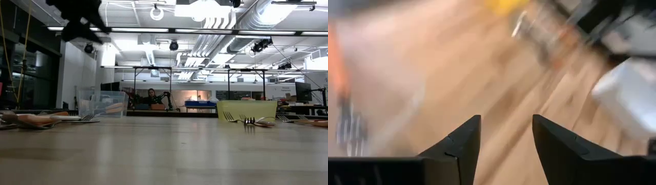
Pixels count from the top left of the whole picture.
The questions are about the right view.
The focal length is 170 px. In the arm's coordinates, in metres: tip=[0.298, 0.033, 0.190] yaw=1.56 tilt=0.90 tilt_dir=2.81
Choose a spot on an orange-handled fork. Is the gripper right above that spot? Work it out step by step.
Orange-handled fork: at (343, 102)
Spot straight below the gripper: (454, 158)
Gap right in the image ≈ -0.175 m
Gap up in the image ≈ 0.070 m
Image right, in the arm's axes = (cos(yaw), sin(yaw)) = (cos(1.56), sin(1.56)) = (0.011, 1.000)
Image up, in the arm's axes = (-sin(yaw), cos(yaw)) = (-1.000, 0.011)
Move = gap right × image right + gap up × image up = -0.175 × (0.011, 1.000) + 0.070 × (-1.000, 0.011) = (-0.072, -0.174) m
Target = tip + move = (0.298, 0.033) + (-0.072, -0.174) = (0.226, -0.141) m
Distance to move = √((-0.072)² + (-0.174)²) = 0.188 m
Lined up (within 0.02 m)? 0.188 ≥ 0.02, so no
